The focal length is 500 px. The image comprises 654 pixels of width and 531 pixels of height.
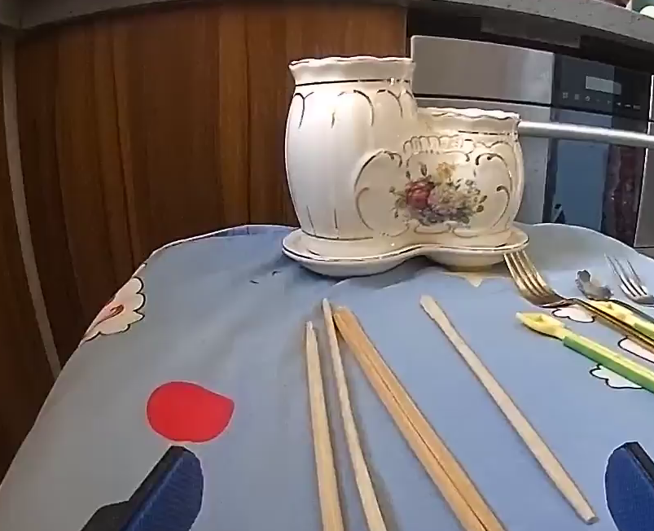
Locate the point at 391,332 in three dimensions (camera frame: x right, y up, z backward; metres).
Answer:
(0.035, -0.036, -0.268)

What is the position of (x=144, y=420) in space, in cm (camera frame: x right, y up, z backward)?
(-7.7, -6.1, -19.0)

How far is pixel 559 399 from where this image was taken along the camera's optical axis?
197mm

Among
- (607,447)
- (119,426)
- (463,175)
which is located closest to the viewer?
(607,447)

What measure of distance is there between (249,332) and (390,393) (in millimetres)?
92

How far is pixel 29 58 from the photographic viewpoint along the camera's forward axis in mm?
471

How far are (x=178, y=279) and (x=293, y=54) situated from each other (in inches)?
12.58

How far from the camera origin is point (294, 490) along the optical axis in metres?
0.16

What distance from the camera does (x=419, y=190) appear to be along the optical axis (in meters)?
0.33

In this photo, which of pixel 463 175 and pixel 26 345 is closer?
pixel 463 175

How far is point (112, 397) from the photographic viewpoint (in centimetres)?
20.4

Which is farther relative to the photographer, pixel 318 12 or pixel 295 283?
pixel 318 12

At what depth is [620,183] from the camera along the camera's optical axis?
65.5 centimetres

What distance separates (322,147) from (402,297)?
4.20 inches

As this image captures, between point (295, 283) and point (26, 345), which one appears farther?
point (26, 345)

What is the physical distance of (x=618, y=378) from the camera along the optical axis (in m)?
0.21

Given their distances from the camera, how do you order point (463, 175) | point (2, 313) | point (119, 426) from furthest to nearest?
point (2, 313)
point (463, 175)
point (119, 426)

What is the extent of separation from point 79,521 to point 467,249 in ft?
0.94

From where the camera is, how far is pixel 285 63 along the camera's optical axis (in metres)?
0.53

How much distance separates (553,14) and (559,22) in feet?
0.09

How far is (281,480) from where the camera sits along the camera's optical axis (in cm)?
16.1

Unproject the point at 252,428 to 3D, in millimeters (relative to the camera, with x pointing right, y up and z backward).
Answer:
(-31, -63, -188)

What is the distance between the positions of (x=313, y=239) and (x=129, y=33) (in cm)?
35.5
